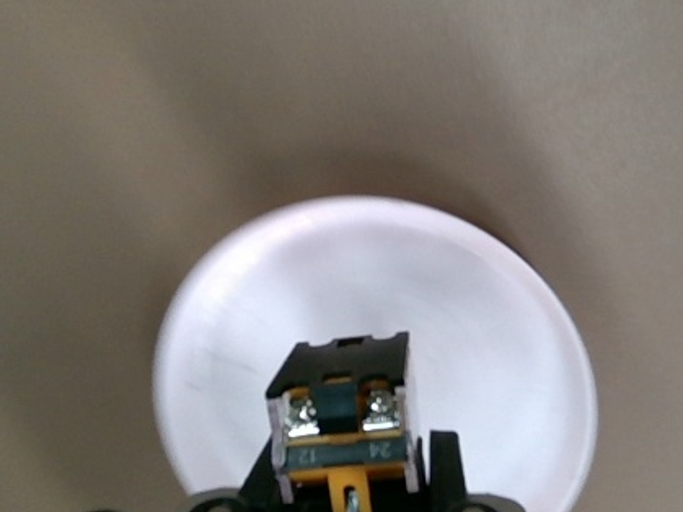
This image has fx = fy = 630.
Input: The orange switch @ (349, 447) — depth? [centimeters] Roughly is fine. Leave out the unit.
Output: 13
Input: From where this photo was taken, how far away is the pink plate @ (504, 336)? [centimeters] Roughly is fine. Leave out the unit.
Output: 26
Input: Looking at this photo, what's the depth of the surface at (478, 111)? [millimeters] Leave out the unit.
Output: 242
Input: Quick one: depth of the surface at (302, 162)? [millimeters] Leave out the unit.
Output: 261
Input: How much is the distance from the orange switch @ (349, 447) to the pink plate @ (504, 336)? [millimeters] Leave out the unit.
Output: 144
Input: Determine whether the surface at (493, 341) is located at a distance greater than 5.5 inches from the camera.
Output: yes
